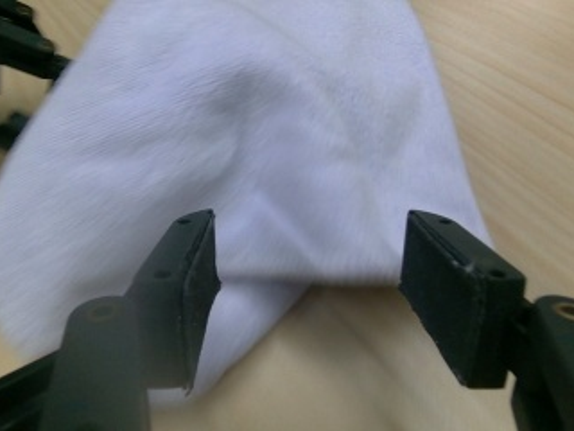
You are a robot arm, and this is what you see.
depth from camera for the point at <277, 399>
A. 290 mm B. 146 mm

B. 146 mm

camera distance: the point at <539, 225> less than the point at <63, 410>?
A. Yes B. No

B. No

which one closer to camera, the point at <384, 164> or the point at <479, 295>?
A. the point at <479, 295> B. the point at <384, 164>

A. the point at <479, 295>

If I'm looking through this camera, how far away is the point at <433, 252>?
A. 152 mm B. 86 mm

B. 86 mm

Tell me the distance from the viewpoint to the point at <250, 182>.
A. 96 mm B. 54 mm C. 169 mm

C. 169 mm

